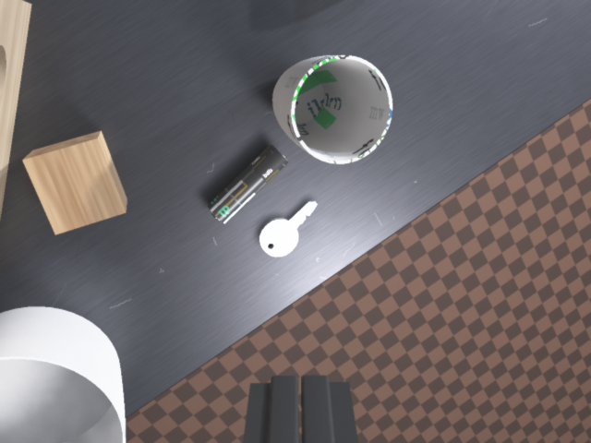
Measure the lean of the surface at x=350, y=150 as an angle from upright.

approximately 1°

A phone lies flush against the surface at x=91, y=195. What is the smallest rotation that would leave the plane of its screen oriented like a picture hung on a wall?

approximately 90°

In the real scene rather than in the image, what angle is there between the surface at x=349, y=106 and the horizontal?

approximately 82°

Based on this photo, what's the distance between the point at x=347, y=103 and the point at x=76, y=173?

approximately 14.0 centimetres

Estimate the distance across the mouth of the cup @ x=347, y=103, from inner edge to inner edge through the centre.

approximately 4.4 centimetres

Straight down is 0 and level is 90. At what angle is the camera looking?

approximately 23°

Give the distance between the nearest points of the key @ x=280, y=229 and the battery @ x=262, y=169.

approximately 2.0 centimetres

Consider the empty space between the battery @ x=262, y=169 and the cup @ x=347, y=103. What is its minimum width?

approximately 1.3 centimetres

